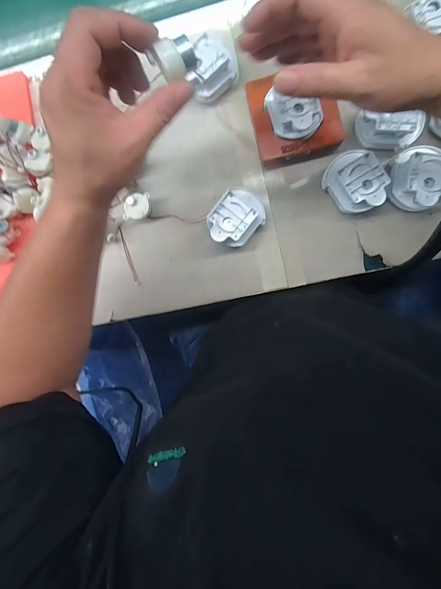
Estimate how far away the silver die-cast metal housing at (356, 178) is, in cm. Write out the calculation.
Edge pixels: (321, 182), (390, 182)
Actual size: about 8.1 cm
Size in pixels = 390 - 321 = 69 px
Focal length: about 310 px
Depth = focal length * actual size / size in pixels = 310 * 8.1 / 69 = 36.4 cm
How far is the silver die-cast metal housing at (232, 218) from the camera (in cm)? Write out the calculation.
Edge pixels: (256, 196), (213, 241)
Actual size: about 7.5 cm
Size in pixels = sqrt((256 - 213)^2 + (241 - 196)^2) = 62 px
Depth = focal length * actual size / size in pixels = 310 * 7.5 / 62 = 37.5 cm
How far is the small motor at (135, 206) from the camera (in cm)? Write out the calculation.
Edge pixels: (137, 192), (137, 221)
Actual size: about 3.8 cm
Size in pixels = 221 - 192 = 29 px
Depth = focal length * actual size / size in pixels = 310 * 3.8 / 29 = 40.6 cm
